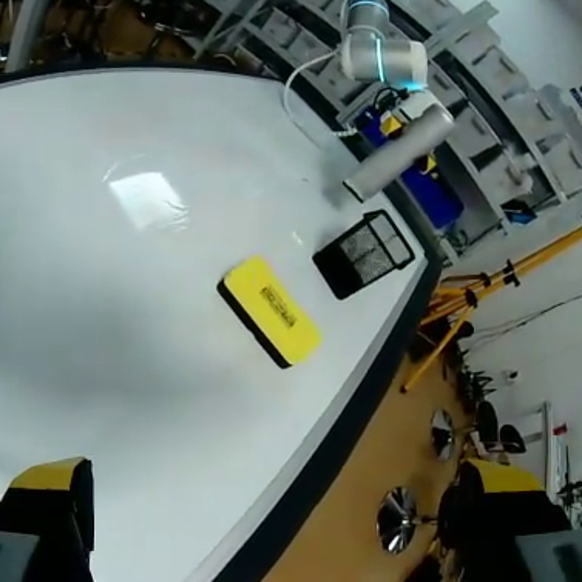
**For reaching the probe, does the holder located at <365, 250> go up or down in the picture?**
up

**In terms of the image's left and right, which way does the probe go to reach the eraser?**
left

**Along the horizontal axis of the image, is the eraser left or right of the holder located at <365, 250>?**
left

**If the probe were slid to the eraser, which way would it move in the image, down or up?**
down

**I'm curious, is the holder located at <365, 250> wider than 5 cm? Answer yes or no.**
Yes

